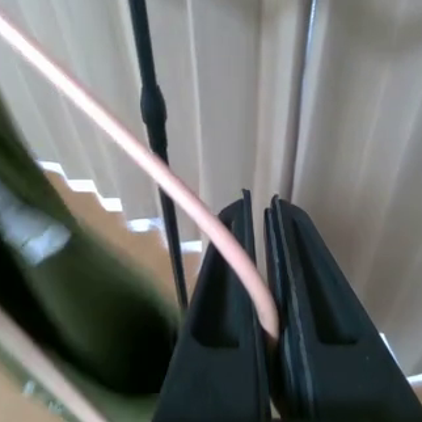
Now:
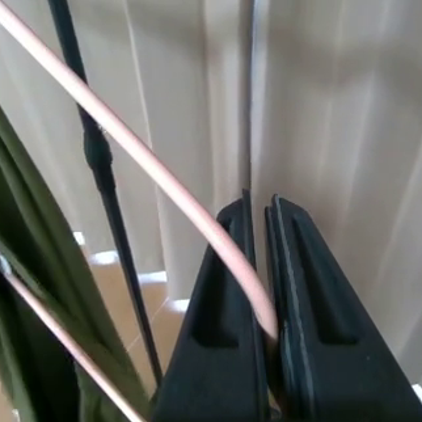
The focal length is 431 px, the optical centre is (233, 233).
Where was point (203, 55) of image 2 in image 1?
[258, 19]
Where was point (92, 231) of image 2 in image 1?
[130, 197]
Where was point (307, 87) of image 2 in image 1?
[364, 54]
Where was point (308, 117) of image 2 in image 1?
[362, 86]
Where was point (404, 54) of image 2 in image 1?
out of view
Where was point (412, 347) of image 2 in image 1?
out of view
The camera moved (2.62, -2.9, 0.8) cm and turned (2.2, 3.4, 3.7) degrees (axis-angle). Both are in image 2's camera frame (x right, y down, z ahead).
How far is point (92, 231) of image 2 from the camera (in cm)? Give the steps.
Same point in image 1: (130, 197)
Lens distortion: small
Without the rotation = (130, 197) rotated by (-2.2, -3.4, -3.7) degrees = (101, 221)
Shift in y = 221 − 231 = -10 px
Pixels from centre = 221 − 233 = -12 px
Depth = (focal length × move down − pixels from centre × move ahead) / shift = (431 × (-2.9) − (-12) × 0.8) / (-10) = (-1249.9 − (-9.6)) / (-10) = -1240.3 / (-10) = 124.0 cm
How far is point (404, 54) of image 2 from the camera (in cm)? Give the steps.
Same point in image 1: out of view, so can't triangulate
Depth by eye ≈ 52.6 cm
